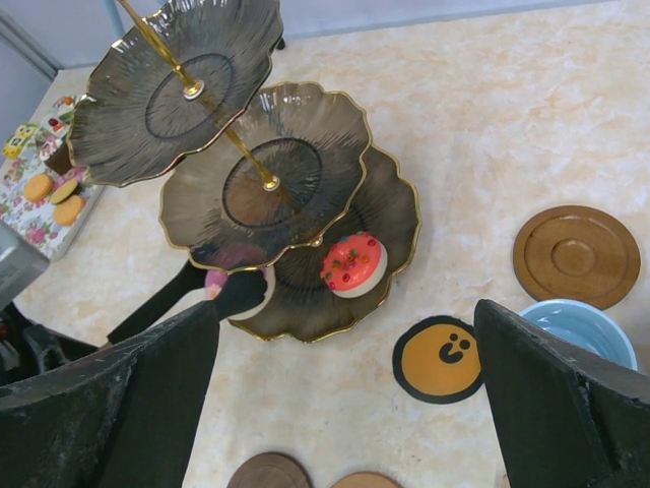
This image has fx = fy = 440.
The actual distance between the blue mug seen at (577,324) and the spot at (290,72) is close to 53 cm.
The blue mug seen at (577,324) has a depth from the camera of 33 cm.
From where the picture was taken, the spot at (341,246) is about 45 cm away.
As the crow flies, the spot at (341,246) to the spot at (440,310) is 12 cm.
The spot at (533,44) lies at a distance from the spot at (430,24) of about 15 cm.
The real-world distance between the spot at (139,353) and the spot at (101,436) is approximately 2 cm.
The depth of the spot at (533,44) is 54 cm.
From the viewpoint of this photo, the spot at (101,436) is 8 cm away.
